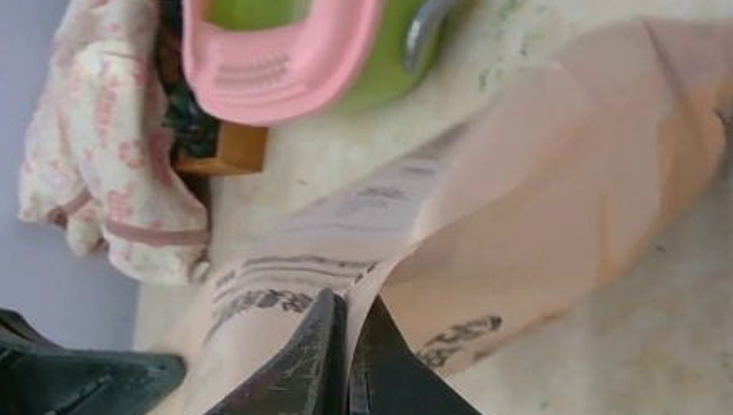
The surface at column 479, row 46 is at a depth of 49.5 centimetres.
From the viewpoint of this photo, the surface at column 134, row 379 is 33.5 centimetres away.
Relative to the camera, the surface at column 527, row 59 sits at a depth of 45.8 centimetres.
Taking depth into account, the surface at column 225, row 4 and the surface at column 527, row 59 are 33.0 centimetres apart.
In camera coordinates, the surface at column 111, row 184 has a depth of 71.3 centimetres.
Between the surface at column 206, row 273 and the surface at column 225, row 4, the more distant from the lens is the surface at column 206, row 273.
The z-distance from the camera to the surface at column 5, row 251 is 88.0 centimetres.
